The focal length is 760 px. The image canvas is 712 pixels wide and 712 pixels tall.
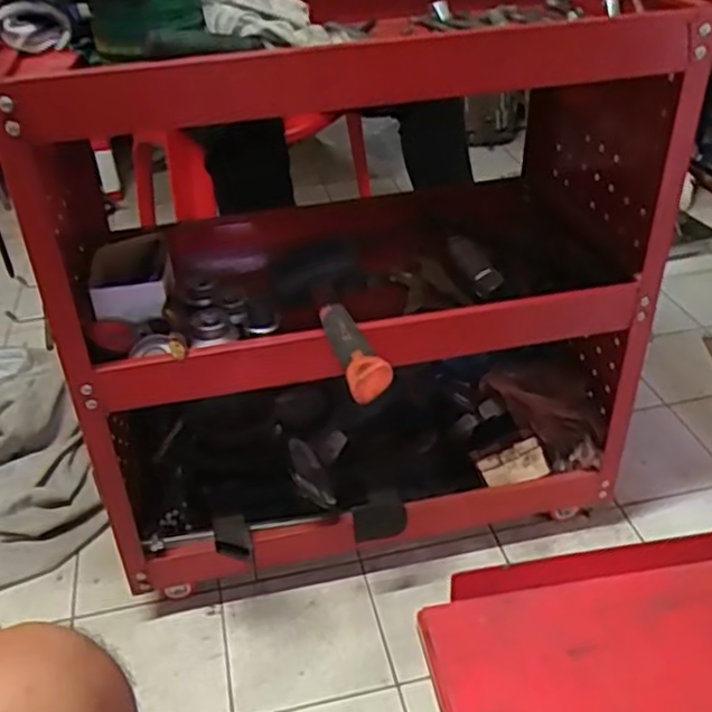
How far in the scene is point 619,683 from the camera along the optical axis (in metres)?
0.57

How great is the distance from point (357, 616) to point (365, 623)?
0.61 inches

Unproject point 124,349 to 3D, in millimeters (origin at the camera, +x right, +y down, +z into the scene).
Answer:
(-244, -7, 803)

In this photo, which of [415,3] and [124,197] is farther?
[124,197]

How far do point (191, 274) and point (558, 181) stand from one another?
561 mm

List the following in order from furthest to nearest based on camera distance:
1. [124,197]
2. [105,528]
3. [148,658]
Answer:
[124,197] > [105,528] > [148,658]

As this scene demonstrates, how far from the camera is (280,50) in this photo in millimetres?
637

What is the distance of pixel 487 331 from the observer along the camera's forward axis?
0.86 metres

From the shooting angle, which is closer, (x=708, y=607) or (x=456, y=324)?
(x=708, y=607)

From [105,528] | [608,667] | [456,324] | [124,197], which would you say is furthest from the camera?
[124,197]

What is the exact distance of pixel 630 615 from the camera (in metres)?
0.62

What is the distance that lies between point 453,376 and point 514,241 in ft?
0.73

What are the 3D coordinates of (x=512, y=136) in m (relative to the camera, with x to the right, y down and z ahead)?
(0.495, -0.697, 2.409)

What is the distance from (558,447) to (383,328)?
1.170 feet

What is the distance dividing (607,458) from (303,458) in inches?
16.35

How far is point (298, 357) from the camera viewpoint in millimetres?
816

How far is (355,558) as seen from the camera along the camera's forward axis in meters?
1.06

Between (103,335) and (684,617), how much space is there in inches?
24.89

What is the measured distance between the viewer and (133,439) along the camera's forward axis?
1.05 m

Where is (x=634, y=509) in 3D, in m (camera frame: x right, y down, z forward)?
(0.416, 0.230, 1.137)

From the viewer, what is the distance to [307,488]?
96.1 centimetres

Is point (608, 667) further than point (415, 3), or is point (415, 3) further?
point (415, 3)

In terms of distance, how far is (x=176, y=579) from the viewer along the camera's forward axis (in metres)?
0.94
